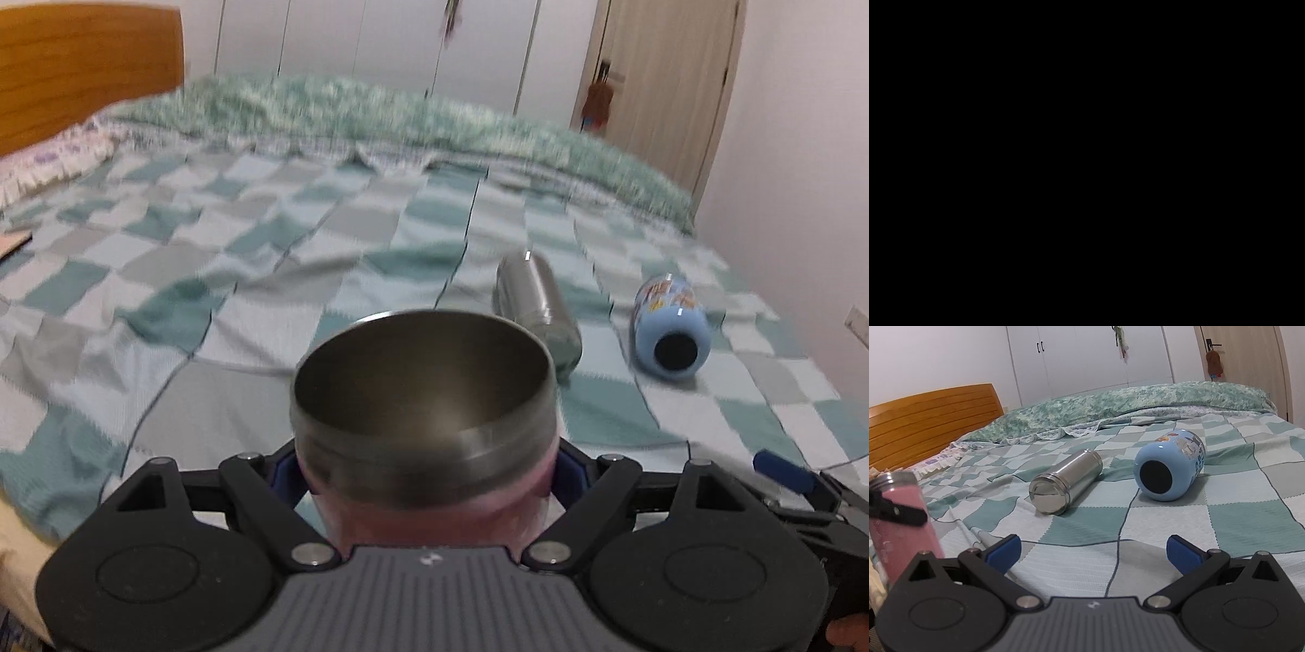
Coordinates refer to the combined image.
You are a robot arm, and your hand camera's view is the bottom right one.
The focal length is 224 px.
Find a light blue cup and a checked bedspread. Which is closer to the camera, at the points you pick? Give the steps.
Light blue cup: pixel (1169, 468), depth ≈ 25.4 cm
Checked bedspread: pixel (1244, 522), depth ≈ 18.8 cm
Comparison: 18.8 < 25.4
Answer: checked bedspread
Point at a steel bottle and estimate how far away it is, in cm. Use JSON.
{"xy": [1064, 482], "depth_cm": 30.1}
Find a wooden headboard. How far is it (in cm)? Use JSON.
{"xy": [923, 420], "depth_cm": 123.6}
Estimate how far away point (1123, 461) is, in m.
0.454
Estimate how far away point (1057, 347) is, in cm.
200.9
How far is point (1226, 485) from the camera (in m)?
0.270
